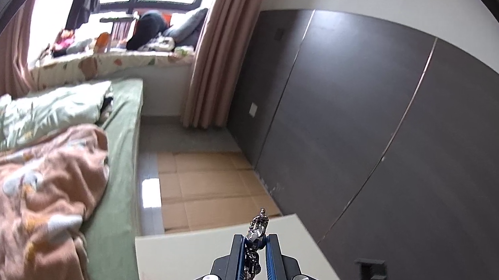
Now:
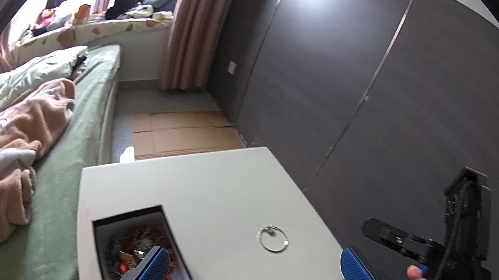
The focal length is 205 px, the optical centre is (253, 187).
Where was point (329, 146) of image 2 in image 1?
[346, 200]
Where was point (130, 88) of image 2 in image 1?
[151, 123]
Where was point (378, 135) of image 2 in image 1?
[392, 194]
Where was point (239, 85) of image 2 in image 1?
[260, 129]
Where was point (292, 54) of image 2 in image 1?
[313, 105]
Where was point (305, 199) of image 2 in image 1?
[327, 264]
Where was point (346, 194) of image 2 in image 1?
[360, 243]
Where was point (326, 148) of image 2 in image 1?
[343, 201]
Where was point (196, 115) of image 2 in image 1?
[218, 156]
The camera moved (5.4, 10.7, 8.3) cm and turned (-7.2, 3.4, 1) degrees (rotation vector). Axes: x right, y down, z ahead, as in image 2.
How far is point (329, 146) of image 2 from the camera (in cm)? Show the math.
Same point in image 1: (346, 200)
Lens distortion: too large to triangulate
Estimated depth ~ 76.3 cm
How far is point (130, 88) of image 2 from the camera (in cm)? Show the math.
Same point in image 1: (151, 123)
Lens distortion: too large to triangulate
Estimated depth ~ 137.3 cm
